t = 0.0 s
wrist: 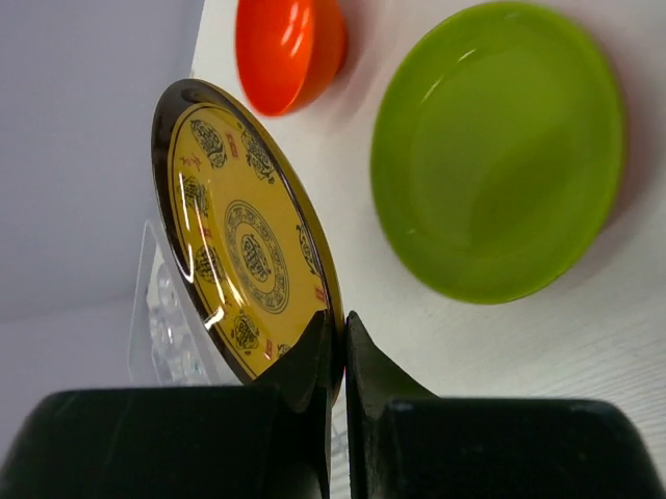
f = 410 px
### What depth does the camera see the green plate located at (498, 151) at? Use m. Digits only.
0.22

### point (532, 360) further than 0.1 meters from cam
yes

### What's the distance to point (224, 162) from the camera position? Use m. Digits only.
0.18

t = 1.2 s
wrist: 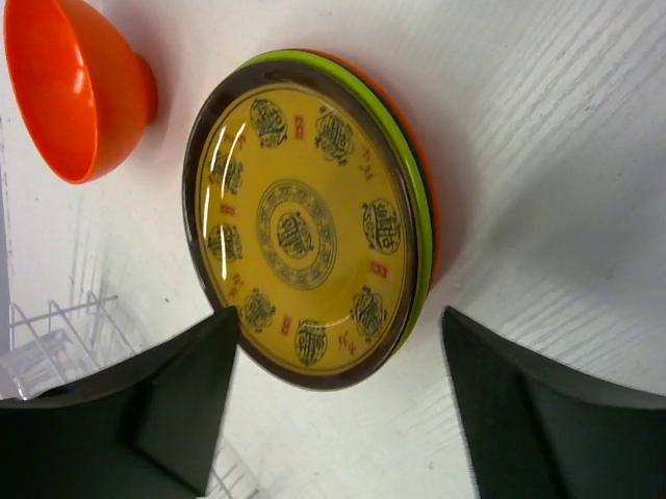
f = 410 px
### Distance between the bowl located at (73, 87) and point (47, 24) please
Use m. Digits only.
0.04

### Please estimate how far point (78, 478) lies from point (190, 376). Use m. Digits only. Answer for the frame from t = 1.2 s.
0.04

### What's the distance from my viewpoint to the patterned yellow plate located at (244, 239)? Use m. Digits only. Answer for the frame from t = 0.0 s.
0.19

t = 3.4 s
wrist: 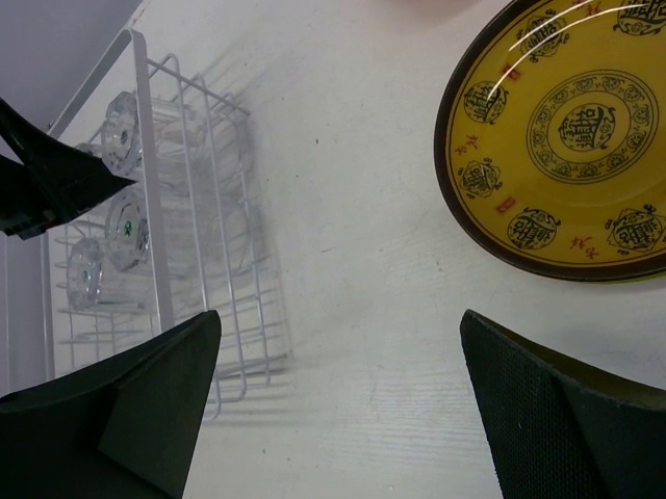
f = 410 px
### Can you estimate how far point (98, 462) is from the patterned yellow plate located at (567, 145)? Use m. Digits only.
0.22

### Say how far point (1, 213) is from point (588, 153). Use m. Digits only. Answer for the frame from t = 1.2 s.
0.72

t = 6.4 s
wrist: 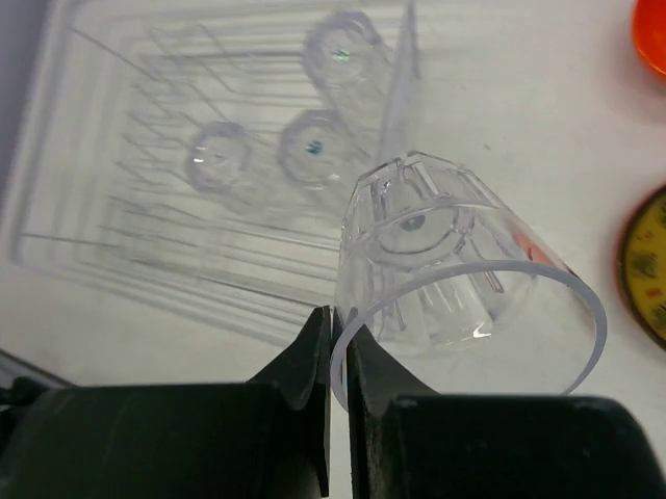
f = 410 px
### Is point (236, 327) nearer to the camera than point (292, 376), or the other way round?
point (292, 376)

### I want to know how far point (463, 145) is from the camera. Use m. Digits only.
0.38

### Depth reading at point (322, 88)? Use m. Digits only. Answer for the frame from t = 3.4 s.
0.33

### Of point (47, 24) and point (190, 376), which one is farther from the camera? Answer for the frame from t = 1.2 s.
point (47, 24)

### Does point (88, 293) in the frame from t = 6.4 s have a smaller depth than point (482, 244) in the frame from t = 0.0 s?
no

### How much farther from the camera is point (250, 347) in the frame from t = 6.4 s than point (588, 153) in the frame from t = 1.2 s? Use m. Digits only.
0.31

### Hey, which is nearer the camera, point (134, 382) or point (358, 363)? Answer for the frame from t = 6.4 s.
point (358, 363)

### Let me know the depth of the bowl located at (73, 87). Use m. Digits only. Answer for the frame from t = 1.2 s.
0.27

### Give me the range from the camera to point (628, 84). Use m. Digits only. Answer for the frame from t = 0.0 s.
0.18

